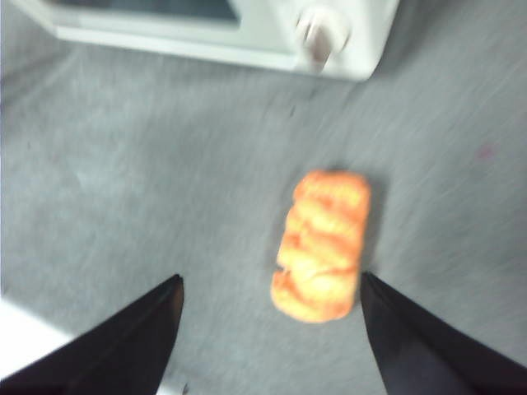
Judging from the image, the bread near x=323, y=245 is about 4.3 inches long.
The camera sees the bread near x=323, y=245 at a depth of 9.7 inches.
Measured across, the bread near x=323, y=245 comes to 2.2 inches.
